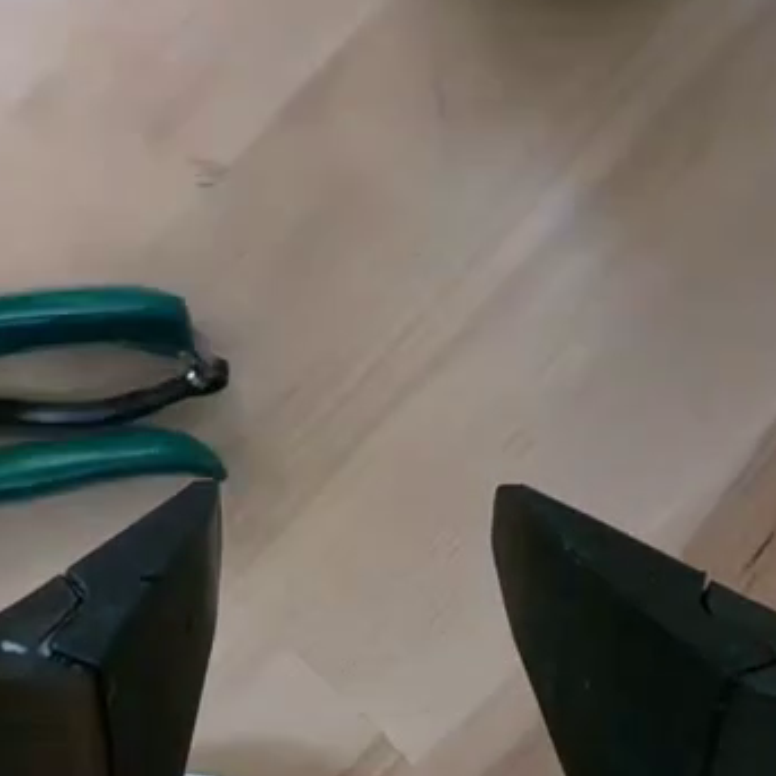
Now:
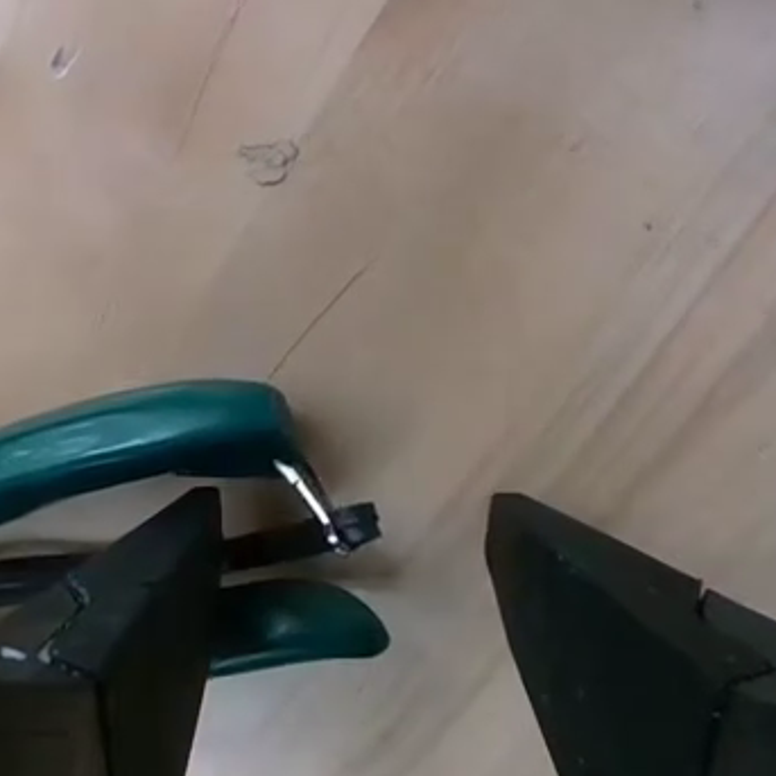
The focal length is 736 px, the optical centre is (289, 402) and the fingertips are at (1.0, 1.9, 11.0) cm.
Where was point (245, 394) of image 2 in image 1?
[166, 292]
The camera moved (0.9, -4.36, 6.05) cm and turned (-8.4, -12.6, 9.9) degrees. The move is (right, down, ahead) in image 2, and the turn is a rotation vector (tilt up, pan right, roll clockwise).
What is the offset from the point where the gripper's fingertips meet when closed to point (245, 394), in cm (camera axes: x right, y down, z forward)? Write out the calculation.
In image 1: (166, 292)
Lens distortion: small
Corrected for the turn = (166, 292) rotated by (8.4, 12.6, -9.9) degrees = (300, 191)
Disparity in y = 191 - 394 = -203 px
Pixels from centre = 191 - 402 = -211 px
Depth = (focal length * move down - pixels from centre * move ahead) / disparity = (736 * (-4.36) - (-211) * 6.05) / (-203) = (-3208.96 - (-1276.55)) / (-203) = -1932.41 / (-203) = 9.5 cm
Right of the camera = (x - centre x) * depth / focal length = (245 - 289) * 9.5 / 736 = -0.6 cm
Down from the camera = (y - centre y) * depth / focal length = (394 - 402) * 9.5 / 736 = -0.1 cm
Offset = (right, down, depth) - fingertips = (-0.6, -0.1, 9.5) - (1.0, 1.9, 11.0) = (-1.6, -2.0, -1.5) cm
Between the fingers? no
